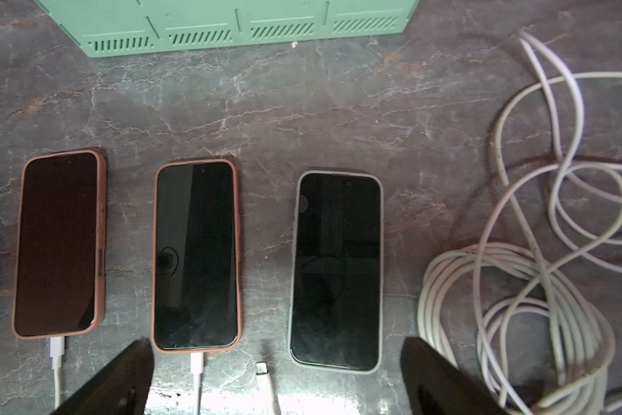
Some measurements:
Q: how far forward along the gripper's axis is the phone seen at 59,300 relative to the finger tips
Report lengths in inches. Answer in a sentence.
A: The along-axis distance from the fingertips to the phone seen at 59,300 works out to 4.0 in.
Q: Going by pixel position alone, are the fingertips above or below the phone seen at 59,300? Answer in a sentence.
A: The fingertips appear below the phone seen at 59,300 in the picture.
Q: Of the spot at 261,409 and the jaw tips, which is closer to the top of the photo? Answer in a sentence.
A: The jaw tips are closer to the top edge than the spot at 261,409.
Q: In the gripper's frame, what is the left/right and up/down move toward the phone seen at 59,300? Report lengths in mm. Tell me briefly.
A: The gripper should go 182 mm left and 79 mm down.
